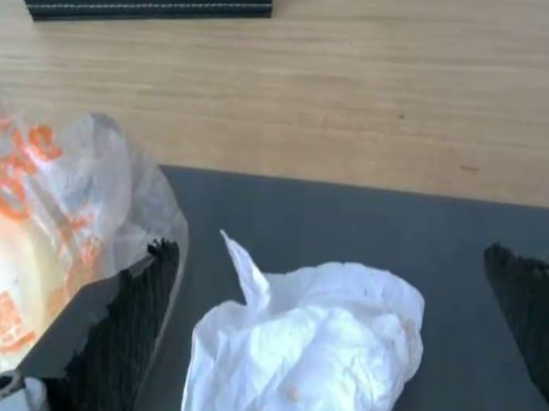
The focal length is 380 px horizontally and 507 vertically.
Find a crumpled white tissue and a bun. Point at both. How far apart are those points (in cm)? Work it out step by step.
Crumpled white tissue: at (312, 356), depth ≈ 13.8 cm
Bun: at (17, 232), depth ≈ 12.1 cm
Gap across the image ≈ 10.2 cm
Depth gap = 13.8 - 12.1 = 1.7 cm
Total distance = √(gap across the image² + depth gap²) = √(10.2² + 1.7²) = 10.3 cm
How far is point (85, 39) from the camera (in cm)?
30.2
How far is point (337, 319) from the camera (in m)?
0.134
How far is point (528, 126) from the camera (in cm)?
27.3
